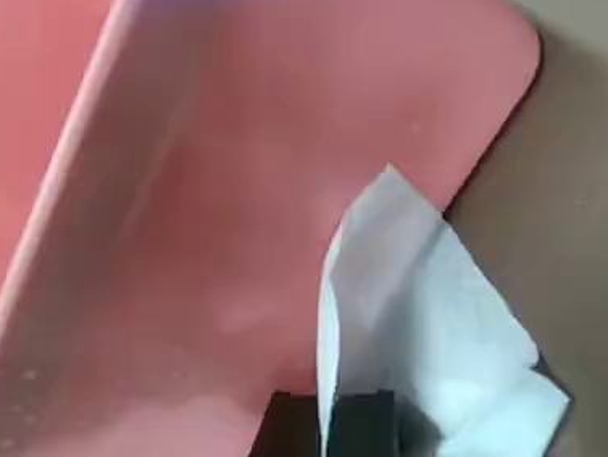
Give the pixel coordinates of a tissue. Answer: (442, 320)
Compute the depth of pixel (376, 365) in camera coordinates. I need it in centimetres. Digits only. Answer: 15.5
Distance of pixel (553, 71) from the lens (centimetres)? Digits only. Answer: 14.7
